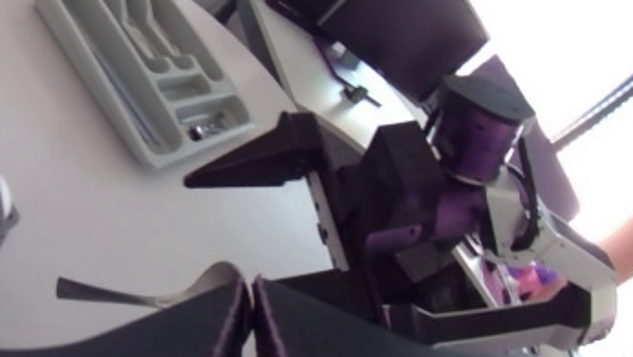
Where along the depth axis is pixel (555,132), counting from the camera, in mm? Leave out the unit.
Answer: 2256
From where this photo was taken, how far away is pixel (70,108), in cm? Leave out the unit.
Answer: 44.8
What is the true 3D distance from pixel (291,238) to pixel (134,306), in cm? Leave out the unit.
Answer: 32.6
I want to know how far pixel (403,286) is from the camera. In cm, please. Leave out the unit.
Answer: 238.7
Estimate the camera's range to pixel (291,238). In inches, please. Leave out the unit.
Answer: 26.4
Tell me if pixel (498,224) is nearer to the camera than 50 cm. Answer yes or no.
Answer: yes
